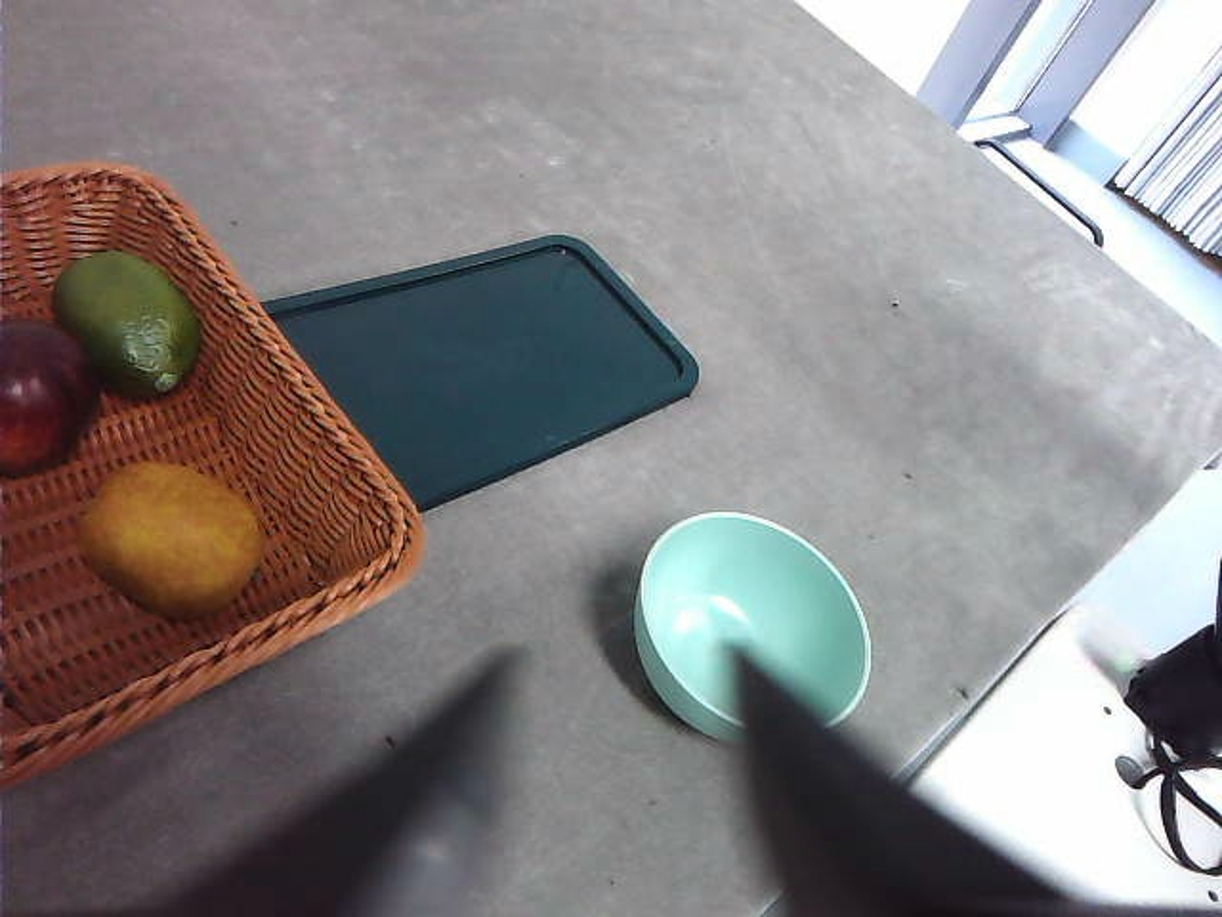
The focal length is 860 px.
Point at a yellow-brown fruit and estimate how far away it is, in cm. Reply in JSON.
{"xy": [172, 539], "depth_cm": 34.6}
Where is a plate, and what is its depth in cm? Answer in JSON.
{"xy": [478, 363], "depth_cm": 53.4}
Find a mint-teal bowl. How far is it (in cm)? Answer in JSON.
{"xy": [751, 621], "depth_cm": 46.8}
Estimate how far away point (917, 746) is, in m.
0.468
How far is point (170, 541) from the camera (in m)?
0.345
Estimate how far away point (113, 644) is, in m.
0.362
